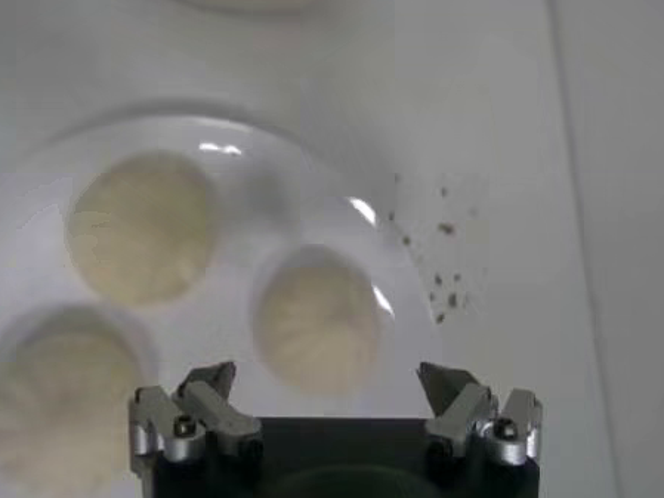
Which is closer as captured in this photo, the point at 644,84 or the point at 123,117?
the point at 123,117

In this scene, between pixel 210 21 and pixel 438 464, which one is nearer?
pixel 438 464

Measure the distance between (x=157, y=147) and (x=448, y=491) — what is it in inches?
9.35

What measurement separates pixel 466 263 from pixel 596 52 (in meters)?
0.23

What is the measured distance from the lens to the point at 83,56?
11.00 inches

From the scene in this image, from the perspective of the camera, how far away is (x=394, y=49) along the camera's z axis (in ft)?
1.18

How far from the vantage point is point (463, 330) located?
1.176ft

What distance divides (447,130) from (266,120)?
0.14m

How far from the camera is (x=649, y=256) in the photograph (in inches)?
17.05

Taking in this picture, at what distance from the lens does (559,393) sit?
38.6 centimetres

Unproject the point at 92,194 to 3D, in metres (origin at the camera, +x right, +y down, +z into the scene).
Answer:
(-0.137, -0.031, 0.268)

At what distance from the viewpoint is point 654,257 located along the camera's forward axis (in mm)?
434

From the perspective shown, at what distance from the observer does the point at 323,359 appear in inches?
12.38

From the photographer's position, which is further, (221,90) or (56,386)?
(221,90)

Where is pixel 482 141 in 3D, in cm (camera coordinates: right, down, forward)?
(11.6, -8.3, 38.1)

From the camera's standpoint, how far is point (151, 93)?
11.45 inches

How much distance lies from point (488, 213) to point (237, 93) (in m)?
0.20
